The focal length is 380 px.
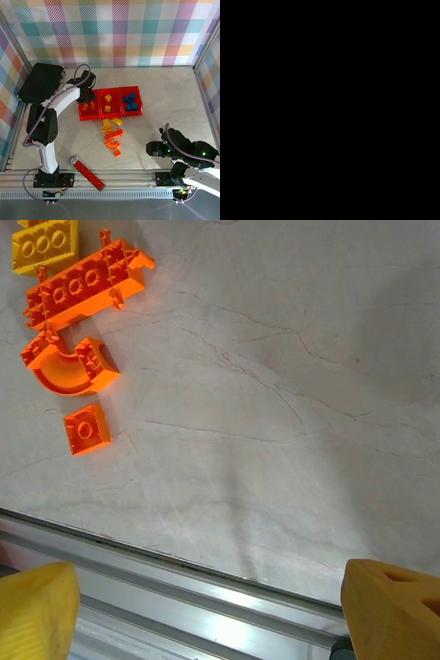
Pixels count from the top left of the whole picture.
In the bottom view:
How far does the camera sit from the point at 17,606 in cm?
6.6

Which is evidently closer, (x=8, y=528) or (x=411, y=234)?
(x=411, y=234)

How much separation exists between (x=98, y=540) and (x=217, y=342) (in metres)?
0.177

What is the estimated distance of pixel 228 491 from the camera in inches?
9.94

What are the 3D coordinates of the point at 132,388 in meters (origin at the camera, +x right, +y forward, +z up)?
(-0.065, 0.280, 0.039)

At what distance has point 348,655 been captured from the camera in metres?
0.217

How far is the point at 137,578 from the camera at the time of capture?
0.280 metres

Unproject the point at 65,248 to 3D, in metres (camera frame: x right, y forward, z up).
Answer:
(-0.118, 0.281, 0.146)

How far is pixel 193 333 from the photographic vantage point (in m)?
0.262

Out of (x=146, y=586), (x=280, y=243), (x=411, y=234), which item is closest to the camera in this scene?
(x=411, y=234)

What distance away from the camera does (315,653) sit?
233 mm

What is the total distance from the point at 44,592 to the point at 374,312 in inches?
8.61

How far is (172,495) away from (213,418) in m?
0.063

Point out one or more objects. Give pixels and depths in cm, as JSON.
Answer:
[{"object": "yellow plastic brick", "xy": [45, 243], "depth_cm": 29.0}, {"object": "long orange brick", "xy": [84, 283], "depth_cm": 27.3}, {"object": "curved orange arch", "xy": [65, 369], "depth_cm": 29.0}, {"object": "small orange square", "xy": [87, 429], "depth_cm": 28.4}]

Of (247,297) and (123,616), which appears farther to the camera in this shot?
(123,616)

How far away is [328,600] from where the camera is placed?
9.02 inches

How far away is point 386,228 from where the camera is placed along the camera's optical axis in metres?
0.218

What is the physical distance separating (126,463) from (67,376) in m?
0.083
